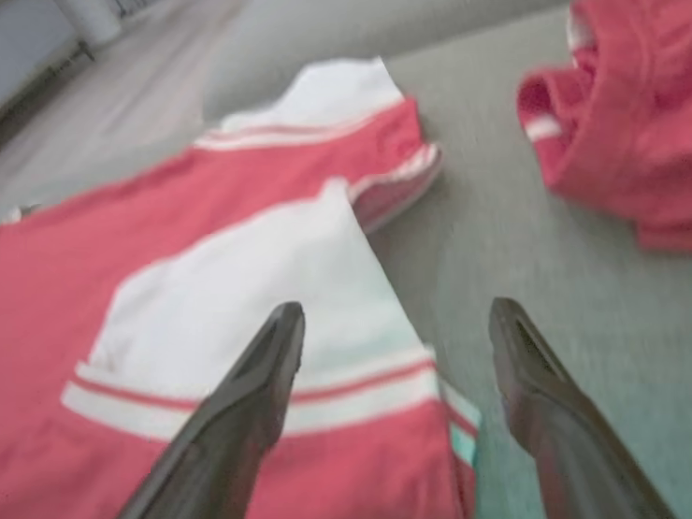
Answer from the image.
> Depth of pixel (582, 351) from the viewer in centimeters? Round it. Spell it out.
fourteen centimetres
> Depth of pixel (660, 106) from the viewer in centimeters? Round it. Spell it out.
fourteen centimetres
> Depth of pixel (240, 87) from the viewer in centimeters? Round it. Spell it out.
sixty centimetres
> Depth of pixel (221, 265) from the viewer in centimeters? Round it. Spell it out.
twenty centimetres
